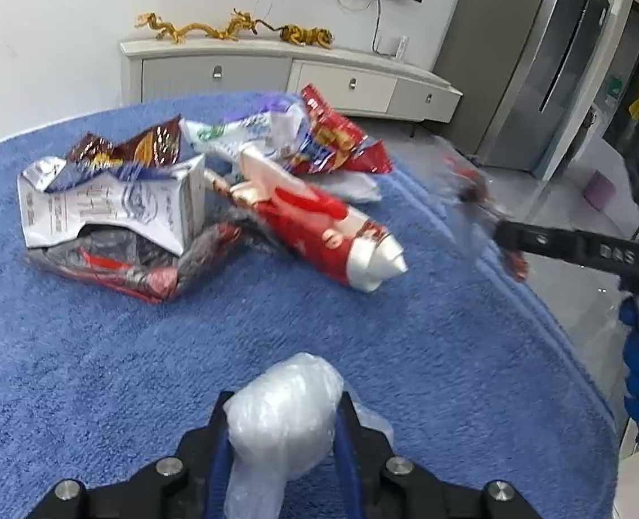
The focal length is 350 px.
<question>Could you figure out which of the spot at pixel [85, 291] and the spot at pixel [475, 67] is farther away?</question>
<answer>The spot at pixel [475, 67].</answer>
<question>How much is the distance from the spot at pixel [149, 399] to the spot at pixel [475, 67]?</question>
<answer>About 2292 mm.</answer>
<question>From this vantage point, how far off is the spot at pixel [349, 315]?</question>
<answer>About 217 mm.</answer>
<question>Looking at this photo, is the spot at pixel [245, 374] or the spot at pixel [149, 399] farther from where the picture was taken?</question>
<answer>The spot at pixel [245, 374].</answer>
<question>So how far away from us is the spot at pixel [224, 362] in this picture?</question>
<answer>About 173 mm.</answer>
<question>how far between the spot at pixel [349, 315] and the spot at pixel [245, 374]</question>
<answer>About 77 mm.</answer>
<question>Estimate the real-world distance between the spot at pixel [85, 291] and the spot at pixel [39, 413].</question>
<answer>About 83 mm.</answer>
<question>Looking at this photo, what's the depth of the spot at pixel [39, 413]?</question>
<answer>About 119 mm.</answer>
